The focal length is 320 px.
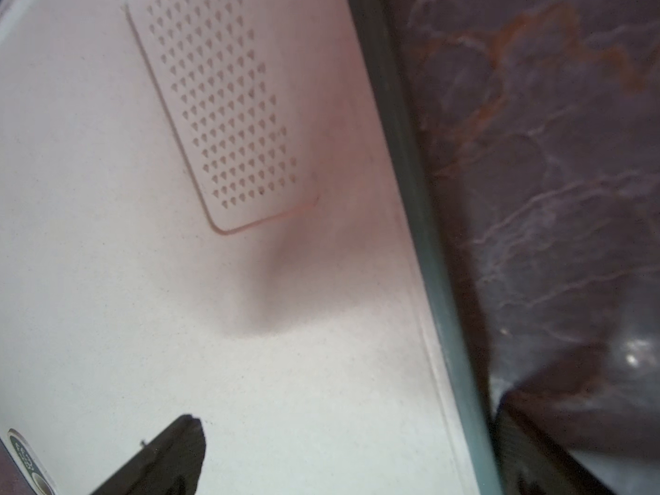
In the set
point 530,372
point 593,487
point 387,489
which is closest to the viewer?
point 593,487

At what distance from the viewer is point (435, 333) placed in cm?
8.5

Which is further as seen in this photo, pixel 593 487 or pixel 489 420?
pixel 489 420

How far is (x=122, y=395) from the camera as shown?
0.168 meters

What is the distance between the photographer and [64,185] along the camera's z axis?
5.17 inches

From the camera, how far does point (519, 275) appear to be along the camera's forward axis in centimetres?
7.8

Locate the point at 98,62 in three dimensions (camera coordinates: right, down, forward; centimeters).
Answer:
(-7.2, -5.4, 10.4)

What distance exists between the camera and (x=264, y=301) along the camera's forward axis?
106 mm

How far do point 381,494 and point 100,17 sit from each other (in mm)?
170

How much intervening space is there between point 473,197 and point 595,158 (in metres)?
0.025

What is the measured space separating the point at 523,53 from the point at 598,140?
0.90 inches

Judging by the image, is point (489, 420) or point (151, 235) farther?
point (151, 235)

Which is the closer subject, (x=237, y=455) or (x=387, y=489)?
(x=387, y=489)

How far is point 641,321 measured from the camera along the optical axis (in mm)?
69

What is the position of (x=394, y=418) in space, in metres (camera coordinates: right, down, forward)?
(0.021, 0.051, 0.099)

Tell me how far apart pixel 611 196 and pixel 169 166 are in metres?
0.120

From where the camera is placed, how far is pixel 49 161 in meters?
0.130

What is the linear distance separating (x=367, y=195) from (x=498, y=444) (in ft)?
0.262

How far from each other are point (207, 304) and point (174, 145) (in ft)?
0.169

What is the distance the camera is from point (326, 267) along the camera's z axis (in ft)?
0.305

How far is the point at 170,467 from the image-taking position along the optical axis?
79mm

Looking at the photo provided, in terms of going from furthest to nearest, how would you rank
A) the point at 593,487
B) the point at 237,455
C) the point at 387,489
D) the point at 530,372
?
the point at 237,455
the point at 387,489
the point at 530,372
the point at 593,487

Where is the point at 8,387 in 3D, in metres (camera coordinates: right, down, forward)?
(-0.243, 0.100, 0.246)
